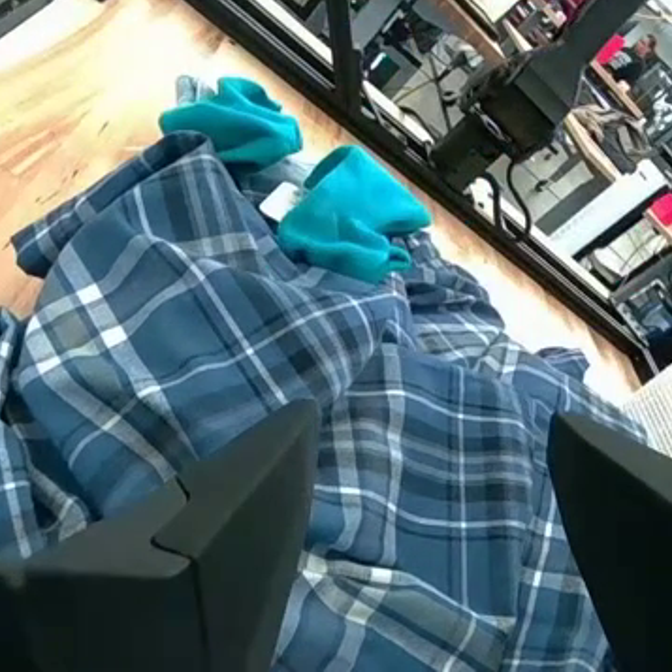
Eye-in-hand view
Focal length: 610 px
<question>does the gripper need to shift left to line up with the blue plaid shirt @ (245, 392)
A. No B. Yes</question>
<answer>B</answer>
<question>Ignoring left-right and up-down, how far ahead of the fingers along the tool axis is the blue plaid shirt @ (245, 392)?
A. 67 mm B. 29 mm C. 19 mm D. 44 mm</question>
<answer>D</answer>
